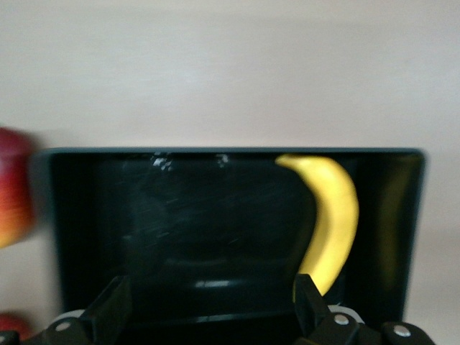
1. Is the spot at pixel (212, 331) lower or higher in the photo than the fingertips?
lower
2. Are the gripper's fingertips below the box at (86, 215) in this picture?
yes
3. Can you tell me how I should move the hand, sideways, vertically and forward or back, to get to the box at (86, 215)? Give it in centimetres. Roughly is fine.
left 14, then up 1, then forward 12
